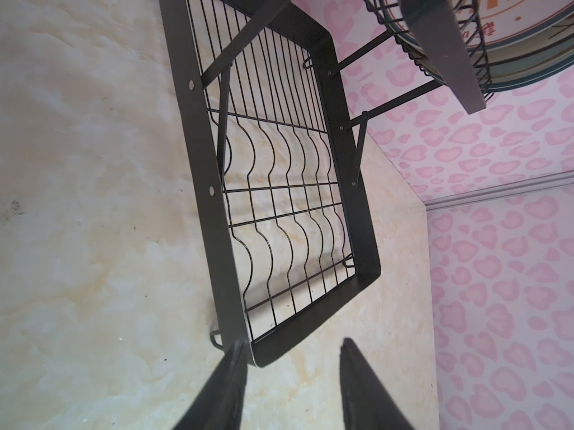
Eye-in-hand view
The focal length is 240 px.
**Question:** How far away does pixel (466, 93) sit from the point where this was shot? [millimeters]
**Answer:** 215 millimeters

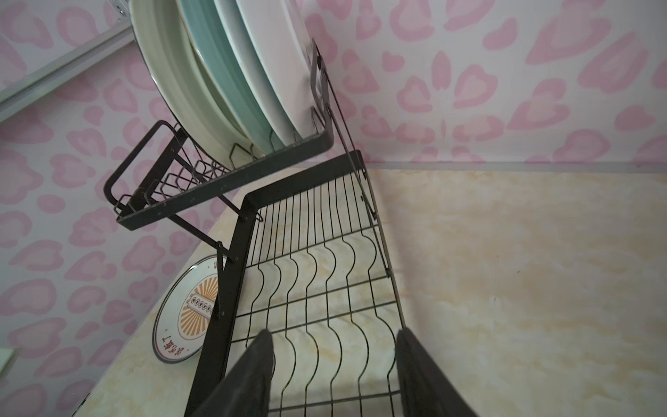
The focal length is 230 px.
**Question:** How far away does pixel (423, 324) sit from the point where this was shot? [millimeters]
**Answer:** 308 millimeters

